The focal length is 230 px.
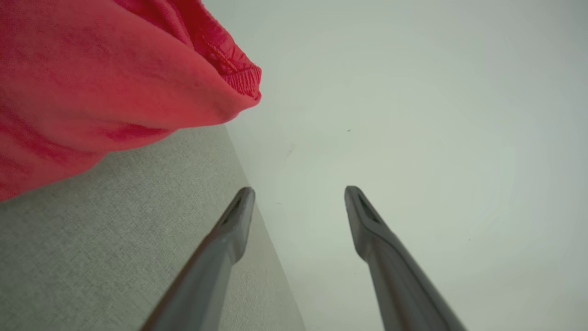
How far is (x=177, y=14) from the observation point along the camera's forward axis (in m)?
0.141

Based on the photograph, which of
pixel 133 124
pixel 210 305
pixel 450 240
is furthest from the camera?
pixel 450 240

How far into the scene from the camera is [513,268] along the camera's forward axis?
2.564 ft

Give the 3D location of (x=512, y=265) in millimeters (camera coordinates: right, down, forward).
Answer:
(780, 381, 773)

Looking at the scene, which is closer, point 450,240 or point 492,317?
point 450,240

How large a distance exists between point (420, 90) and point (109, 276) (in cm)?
59.8

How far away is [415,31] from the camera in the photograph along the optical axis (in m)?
0.460

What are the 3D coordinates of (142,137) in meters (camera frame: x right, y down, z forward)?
(-0.091, -0.013, 0.135)

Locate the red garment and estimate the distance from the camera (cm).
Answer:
[101,82], 9.1 cm

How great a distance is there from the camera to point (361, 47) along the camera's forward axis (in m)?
0.479

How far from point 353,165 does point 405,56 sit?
0.917 feet

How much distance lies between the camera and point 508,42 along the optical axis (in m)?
0.460

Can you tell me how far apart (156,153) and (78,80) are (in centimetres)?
12.0

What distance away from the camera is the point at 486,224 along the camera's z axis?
68.8 cm

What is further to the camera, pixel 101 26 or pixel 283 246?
pixel 283 246

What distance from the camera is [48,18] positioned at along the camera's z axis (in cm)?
6.8

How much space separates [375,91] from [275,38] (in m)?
0.249

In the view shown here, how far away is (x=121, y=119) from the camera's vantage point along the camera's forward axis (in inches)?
4.28
